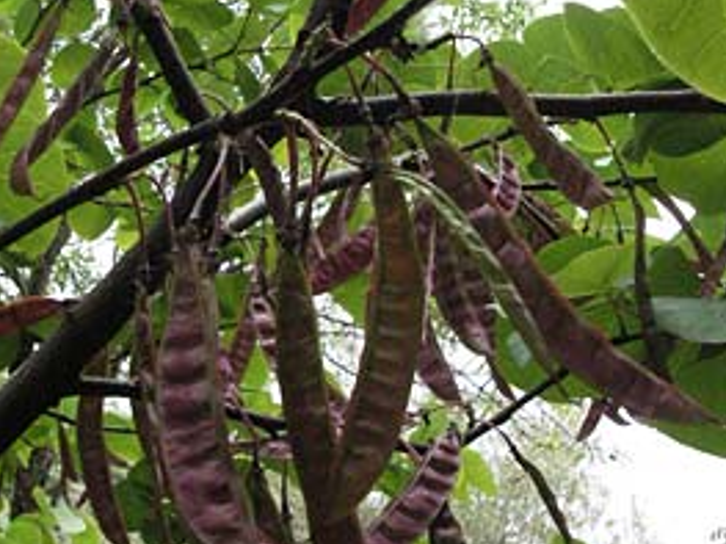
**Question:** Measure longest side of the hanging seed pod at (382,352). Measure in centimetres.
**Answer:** 8.5 centimetres

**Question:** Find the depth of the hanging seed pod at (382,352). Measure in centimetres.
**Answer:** 53.3 centimetres

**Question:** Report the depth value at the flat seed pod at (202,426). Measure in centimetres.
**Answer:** 55.0 centimetres

